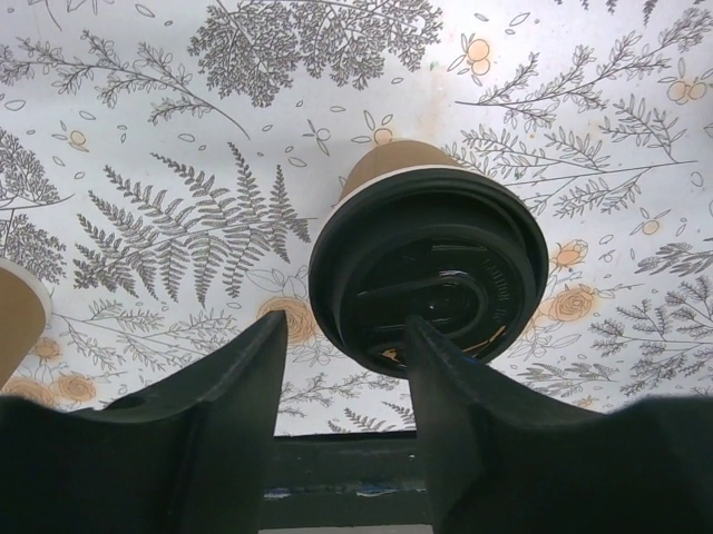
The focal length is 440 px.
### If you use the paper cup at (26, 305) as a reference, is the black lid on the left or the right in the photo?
right

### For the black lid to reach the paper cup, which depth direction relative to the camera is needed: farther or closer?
farther

